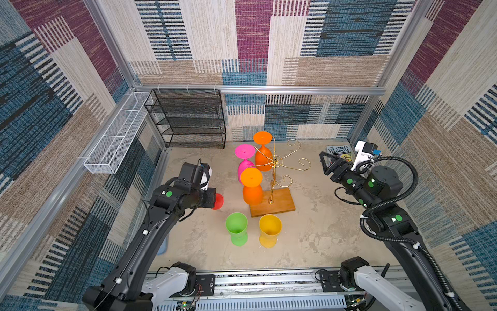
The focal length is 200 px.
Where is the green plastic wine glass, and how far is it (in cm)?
(236, 223), 79.3 cm
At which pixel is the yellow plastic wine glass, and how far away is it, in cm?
(270, 225), 79.2 cm
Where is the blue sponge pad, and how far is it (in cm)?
(162, 250), 80.9 cm
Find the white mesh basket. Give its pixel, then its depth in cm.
(107, 155), 72.0 cm
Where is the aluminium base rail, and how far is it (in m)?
(232, 291), 0.739 m
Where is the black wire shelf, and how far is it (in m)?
(185, 118), 1.125 m
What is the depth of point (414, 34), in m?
0.79
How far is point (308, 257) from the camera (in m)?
0.82
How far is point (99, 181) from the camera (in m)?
0.74
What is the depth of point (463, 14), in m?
0.60
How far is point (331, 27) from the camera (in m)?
0.79
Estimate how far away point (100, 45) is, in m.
0.76
